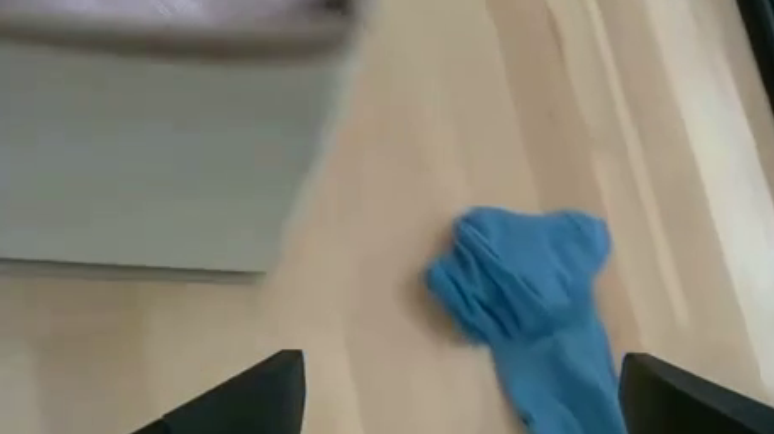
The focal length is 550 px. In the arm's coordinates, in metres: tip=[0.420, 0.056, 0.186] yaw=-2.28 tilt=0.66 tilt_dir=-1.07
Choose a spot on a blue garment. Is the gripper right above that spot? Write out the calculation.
Blue garment: pixel (510, 280)
Spot straight below the gripper: (335, 413)
Offset right in the picture ≈ 0.092 m
Offset up in the picture ≈ 0.072 m
Picture right, in the arm's axes = (cos(yaw), sin(yaw)) = (cos(-2.28), sin(-2.28)) = (-0.651, -0.759)
Picture up, in the arm's axes = (-sin(yaw), cos(yaw)) = (0.759, -0.651)
Move = offset right · picture right + offset up · picture up = 0.092 · (-0.651, -0.759) + 0.072 · (0.759, -0.651) = (-0.005, -0.117) m
Goal = tip + move = (0.420, 0.056) + (-0.005, -0.117) = (0.415, -0.061) m
Length of the move = √((-0.005)² + (-0.117)²) = 0.117 m
Lined up (within 0.02 m)? 0.117 ≥ 0.02, so no
